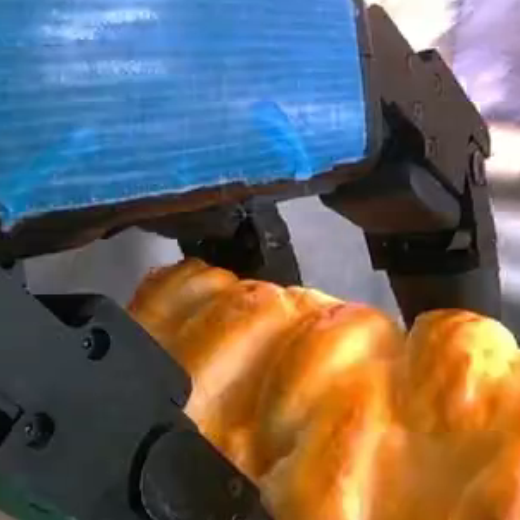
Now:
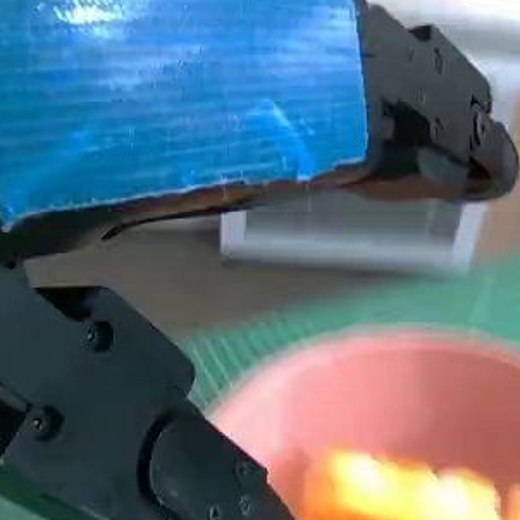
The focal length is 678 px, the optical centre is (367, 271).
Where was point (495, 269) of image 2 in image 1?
out of view
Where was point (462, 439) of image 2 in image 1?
out of view
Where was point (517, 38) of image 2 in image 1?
out of view
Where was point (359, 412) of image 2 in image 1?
out of view
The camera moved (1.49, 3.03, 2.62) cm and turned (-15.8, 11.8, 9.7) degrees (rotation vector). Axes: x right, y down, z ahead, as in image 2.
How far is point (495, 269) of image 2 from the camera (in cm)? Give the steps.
Match in image 1: out of view, so can't triangulate
Depth ≈ 53.8 cm
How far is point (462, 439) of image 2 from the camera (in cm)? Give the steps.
Match in image 1: out of view, so can't triangulate
Depth ≈ 32.5 cm
